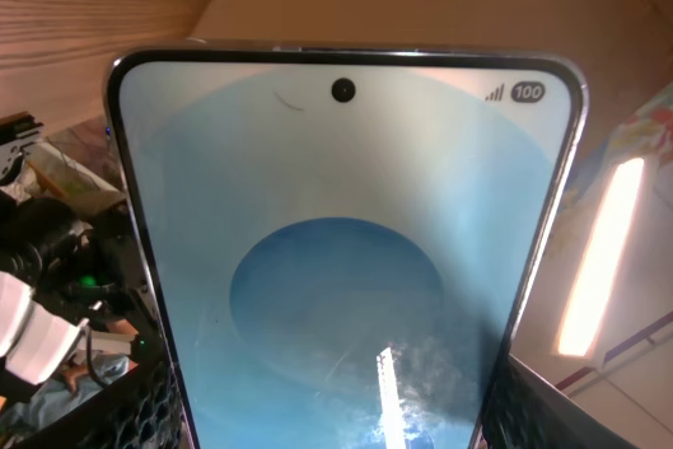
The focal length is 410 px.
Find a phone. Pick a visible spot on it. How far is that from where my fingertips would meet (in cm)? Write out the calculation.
Where the fingertips would meet: pixel (329, 370), depth ≈ 9.5 cm
Phone: pixel (346, 173), depth ≈ 6.6 cm
Forward = object depth - fingertip depth = 6.6 - 9.5 = -2.9 cm
Right of the fingertips ≈ 0.3 cm
Down from the fingertips ≈ -4.2 cm
Straight-line distance = √(forward² + right² + down²) = √((-2.9)² + 0.3² + (-4.2)²) = 5.1 cm
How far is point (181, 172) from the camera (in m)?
0.066
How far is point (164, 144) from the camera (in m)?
0.064
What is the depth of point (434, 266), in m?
0.074
